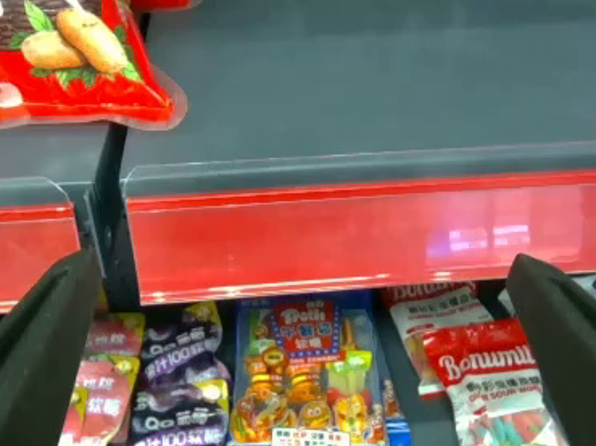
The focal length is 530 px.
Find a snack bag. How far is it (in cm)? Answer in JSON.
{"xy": [306, 421], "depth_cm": 50.3}
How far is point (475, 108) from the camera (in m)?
0.22
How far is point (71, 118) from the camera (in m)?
0.22
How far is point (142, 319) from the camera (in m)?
0.62
